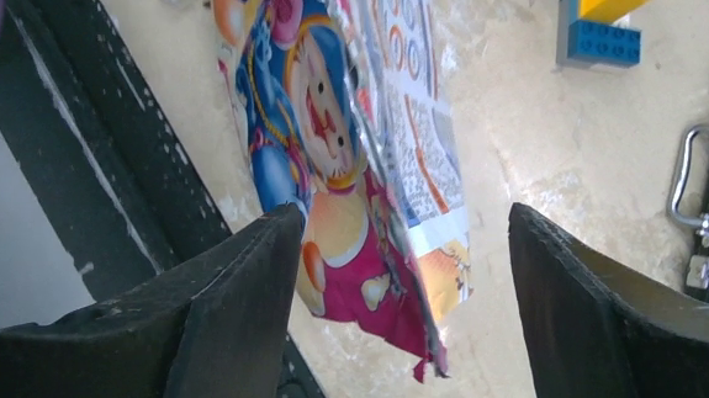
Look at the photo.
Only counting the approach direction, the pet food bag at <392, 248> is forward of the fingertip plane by 34 mm.
